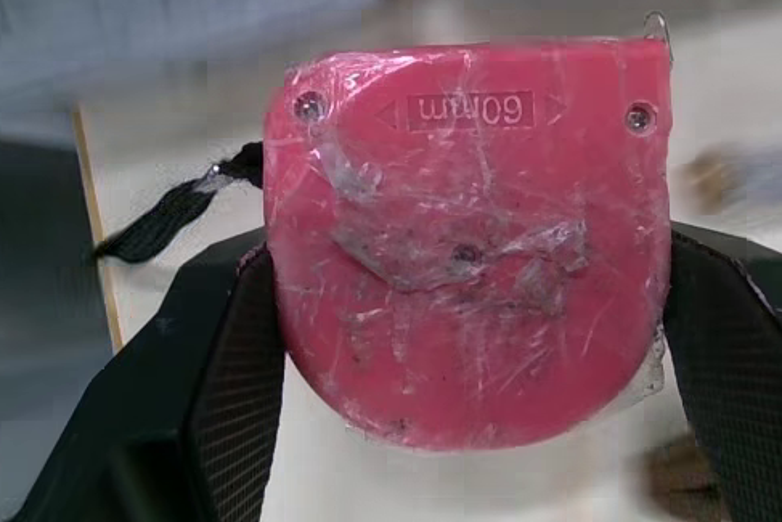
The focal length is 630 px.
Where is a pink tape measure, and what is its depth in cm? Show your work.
Location: (468, 204)
Edges: (463, 47), (482, 448)
Apparent size = √((482 - 463)² + (448 - 47)²) = 401 px
True size ≈ 5.5 cm
Depth = focal length · true size / apparent size = 630 · 5.5 / 401 = 8.6 cm
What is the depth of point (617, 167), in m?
0.085
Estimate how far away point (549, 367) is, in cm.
8.6
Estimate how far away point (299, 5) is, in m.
0.121
